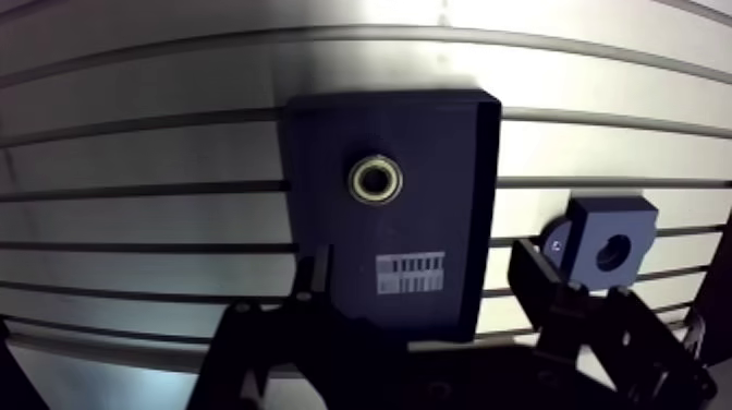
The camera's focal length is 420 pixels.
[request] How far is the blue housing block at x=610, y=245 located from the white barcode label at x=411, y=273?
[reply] 173 millimeters
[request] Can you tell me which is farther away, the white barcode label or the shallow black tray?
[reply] the white barcode label
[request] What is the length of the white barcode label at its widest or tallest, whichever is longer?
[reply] 51 millimeters
